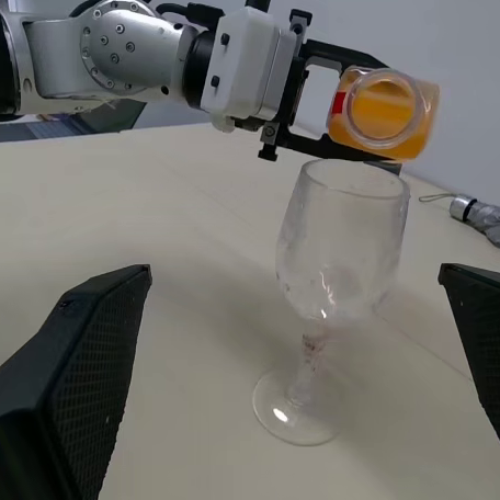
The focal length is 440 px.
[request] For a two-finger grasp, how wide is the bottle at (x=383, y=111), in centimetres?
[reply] Around 5.2 cm.
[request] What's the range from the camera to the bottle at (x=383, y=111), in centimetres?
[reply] Around 22.4 cm.
